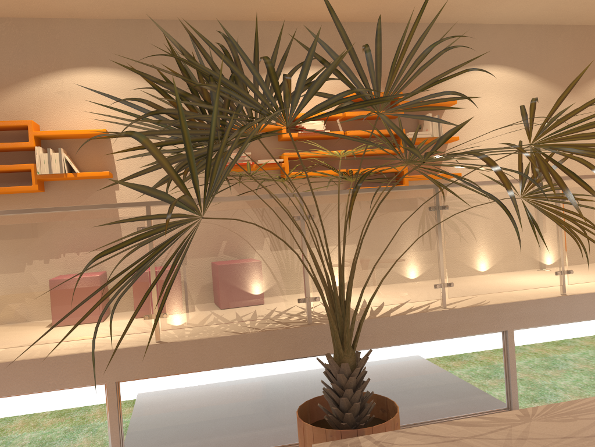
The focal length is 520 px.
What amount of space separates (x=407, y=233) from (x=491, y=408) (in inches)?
56.9

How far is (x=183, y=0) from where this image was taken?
4309 millimetres

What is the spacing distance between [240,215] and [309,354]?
3.40 ft

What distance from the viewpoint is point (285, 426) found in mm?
3449

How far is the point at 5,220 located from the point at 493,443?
4072 millimetres

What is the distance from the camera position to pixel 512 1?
482 centimetres

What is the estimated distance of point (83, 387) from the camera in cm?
318

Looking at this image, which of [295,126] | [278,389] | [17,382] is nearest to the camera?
[17,382]

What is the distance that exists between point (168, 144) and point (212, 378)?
1.68 meters

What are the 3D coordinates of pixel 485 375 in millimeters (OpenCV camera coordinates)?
(1376, 1108, 3771)

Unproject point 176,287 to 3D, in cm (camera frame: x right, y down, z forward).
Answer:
(-77, 41, 329)

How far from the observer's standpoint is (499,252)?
3.79 metres

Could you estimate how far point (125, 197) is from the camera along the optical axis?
15.1 ft

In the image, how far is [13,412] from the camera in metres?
3.09

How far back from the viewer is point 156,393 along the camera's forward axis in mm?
3271

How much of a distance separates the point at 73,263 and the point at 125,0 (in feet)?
7.64

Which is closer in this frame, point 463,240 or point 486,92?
point 463,240

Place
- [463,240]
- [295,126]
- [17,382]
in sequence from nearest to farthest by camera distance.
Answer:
[17,382]
[463,240]
[295,126]

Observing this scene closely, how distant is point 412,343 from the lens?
3650mm

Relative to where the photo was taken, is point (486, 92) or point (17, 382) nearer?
point (17, 382)

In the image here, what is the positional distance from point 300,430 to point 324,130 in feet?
9.11

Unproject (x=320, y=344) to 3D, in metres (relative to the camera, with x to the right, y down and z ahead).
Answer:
(0.15, 0.81, 3.46)

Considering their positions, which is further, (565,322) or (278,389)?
(565,322)
